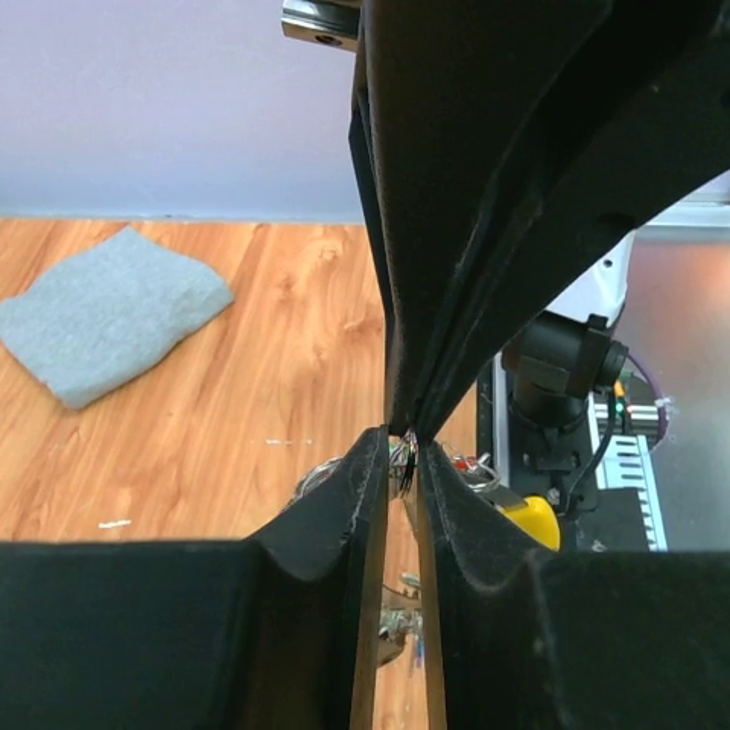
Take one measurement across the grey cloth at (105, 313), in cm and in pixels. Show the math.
Real span ~ 18.9 cm
Opposite edges: (28, 367), (188, 257)
Apparent span = sqrt((188 - 28)**2 + (367 - 257)**2) = 194 px
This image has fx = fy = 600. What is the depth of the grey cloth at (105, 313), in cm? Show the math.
Depth = focal length * real span / apparent span = 600 * 18.9 / 194 = 58.5 cm
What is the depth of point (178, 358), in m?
0.584
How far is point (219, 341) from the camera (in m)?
0.596
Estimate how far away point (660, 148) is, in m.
0.071
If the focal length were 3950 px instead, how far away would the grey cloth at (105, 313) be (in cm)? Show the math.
Depth = focal length * real span / apparent span = 3950 * 18.9 / 194 = 384.8 cm
